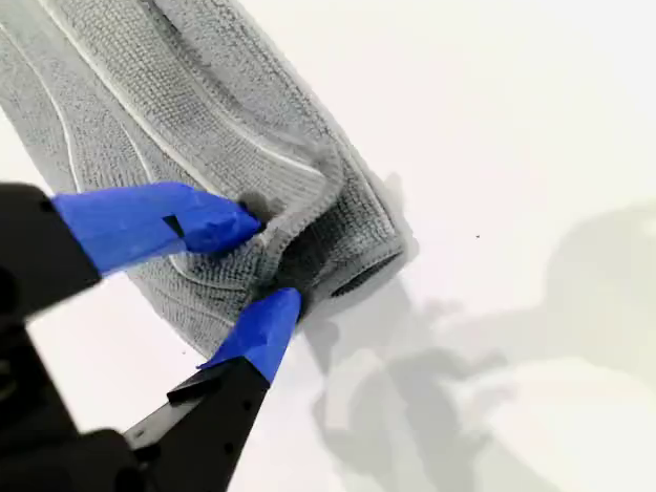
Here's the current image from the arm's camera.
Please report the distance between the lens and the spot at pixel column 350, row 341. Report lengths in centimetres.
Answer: 18.5 centimetres.
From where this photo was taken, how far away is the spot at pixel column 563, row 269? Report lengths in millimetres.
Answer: Its depth is about 151 millimetres.
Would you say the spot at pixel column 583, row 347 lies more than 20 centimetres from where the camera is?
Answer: No
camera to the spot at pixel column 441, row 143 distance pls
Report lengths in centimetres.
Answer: I'd say 15.6 centimetres.
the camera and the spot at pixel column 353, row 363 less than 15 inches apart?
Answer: Yes
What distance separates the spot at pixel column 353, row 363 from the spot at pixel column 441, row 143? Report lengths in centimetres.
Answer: The distance is about 9.0 centimetres.
